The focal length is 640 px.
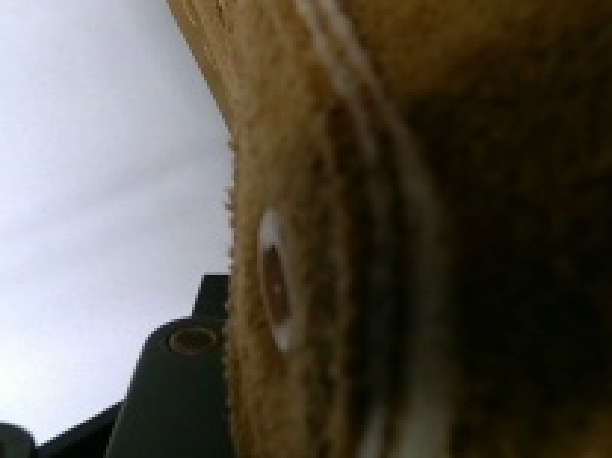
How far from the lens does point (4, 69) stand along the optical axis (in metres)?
0.168

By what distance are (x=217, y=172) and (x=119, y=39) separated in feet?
0.142

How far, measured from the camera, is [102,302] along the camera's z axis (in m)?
0.180

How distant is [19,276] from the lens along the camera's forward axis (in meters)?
0.178

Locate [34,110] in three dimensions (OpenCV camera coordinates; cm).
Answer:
(-7.3, -3.2, 17.0)

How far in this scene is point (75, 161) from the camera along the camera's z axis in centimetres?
17.3

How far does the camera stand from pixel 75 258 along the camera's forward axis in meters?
0.178

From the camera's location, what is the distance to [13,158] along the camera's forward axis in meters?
0.172

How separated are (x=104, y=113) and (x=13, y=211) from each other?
0.123 ft

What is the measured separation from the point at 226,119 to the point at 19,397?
0.331 ft

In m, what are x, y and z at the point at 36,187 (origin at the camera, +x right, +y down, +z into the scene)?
(-0.074, -0.011, 0.174)

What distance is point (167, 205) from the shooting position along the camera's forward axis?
17.6 centimetres

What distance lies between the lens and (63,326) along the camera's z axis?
0.595ft

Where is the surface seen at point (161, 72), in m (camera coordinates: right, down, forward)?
(-0.039, -0.042, 0.169)

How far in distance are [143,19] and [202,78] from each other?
0.022 metres

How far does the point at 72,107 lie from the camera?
17.0cm
